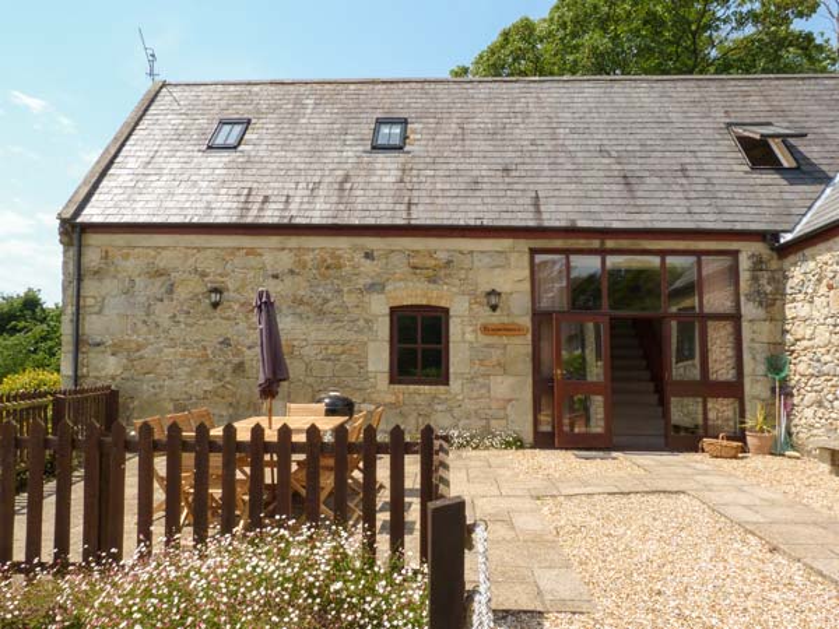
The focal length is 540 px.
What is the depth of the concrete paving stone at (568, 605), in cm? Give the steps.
Edge pixels: (547, 607), (595, 605)
Real size: about 27.7 cm
Apparent size = sqrt((595 - 547)^2 + (607 - 605)^2) = 48 px
Depth = focal length * real size / apparent size = 540 * 27.7 / 48 = 311.6 cm
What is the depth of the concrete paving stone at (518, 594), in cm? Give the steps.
Edge pixels: (491, 597), (542, 598)
Real size: about 30.6 cm
Apparent size = sqrt((542 - 491)^2 + (598 - 597)^2) = 51 px
Depth = focal length * real size / apparent size = 540 * 30.6 / 51 = 324.0 cm
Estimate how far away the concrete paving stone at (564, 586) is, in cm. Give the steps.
Edge pixels: (532, 571), (589, 598)
Real size: about 40.0 cm
Apparent size = sqrt((589 - 532)^2 + (598 - 571)^2) = 63 px
Depth = focal length * real size / apparent size = 540 * 40.0 / 63 = 342.9 cm
